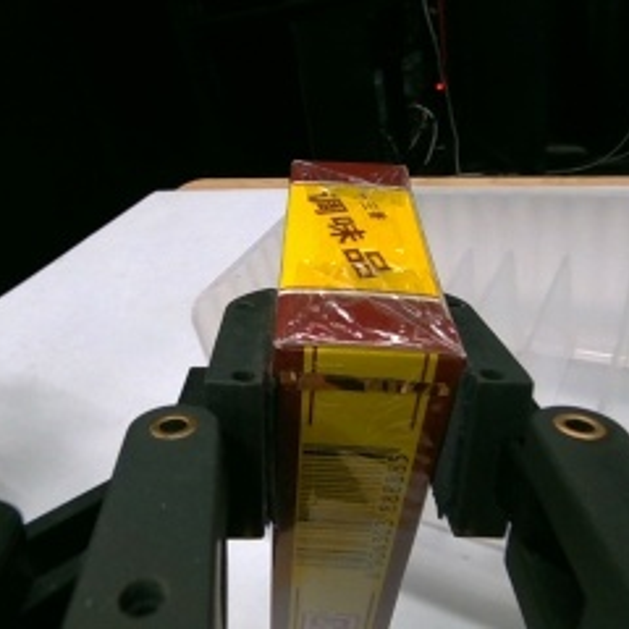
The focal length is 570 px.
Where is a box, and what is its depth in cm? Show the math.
Pixel: (368, 349)
Edge pixels: (279, 395), (452, 395)
Span in the image = 452 − 279 = 173 px
Real span ≈ 2.4 cm
Distance from the camera = focal length × real span ÷ span in the image = 570 × 2.4 ÷ 173 = 7.9 cm
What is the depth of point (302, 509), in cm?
9.2
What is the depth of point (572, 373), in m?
0.287
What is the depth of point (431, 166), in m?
2.070
